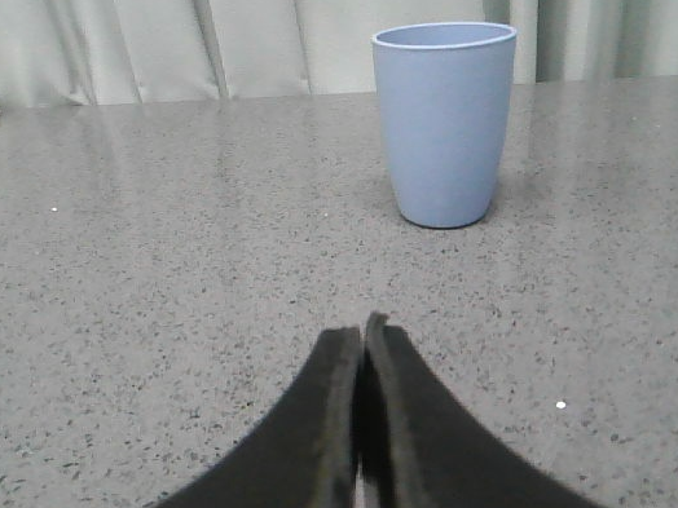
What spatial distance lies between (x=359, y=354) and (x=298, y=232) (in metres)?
0.27

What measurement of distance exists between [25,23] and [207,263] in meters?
0.46

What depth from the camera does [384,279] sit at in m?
0.32

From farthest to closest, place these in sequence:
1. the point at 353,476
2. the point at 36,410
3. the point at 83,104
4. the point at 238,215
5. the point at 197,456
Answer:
1. the point at 83,104
2. the point at 238,215
3. the point at 36,410
4. the point at 197,456
5. the point at 353,476

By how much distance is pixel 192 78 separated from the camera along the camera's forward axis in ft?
2.21

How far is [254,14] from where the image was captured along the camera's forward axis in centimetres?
63.4

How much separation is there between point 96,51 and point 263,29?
17.9 cm

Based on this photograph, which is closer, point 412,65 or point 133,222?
point 412,65

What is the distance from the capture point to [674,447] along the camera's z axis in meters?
0.21

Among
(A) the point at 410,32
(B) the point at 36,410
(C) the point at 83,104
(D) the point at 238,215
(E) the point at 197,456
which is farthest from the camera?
(C) the point at 83,104

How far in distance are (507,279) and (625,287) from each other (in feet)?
0.18

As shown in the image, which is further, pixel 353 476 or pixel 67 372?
pixel 67 372

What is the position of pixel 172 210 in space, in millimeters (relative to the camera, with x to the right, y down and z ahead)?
(-109, -29, 422)

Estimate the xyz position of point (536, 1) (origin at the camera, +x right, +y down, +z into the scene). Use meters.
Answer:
(0.199, -0.254, 0.626)

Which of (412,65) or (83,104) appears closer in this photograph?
(412,65)

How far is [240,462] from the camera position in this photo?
0.07 metres

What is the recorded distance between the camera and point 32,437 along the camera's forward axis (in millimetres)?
241

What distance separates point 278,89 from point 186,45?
103 mm

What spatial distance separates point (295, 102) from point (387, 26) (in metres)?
0.12

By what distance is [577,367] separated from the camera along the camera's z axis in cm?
25.0

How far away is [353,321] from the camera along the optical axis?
290 millimetres

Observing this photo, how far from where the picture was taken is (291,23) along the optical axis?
0.64m

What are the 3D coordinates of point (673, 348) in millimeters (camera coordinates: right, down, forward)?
(135, 38, 255)
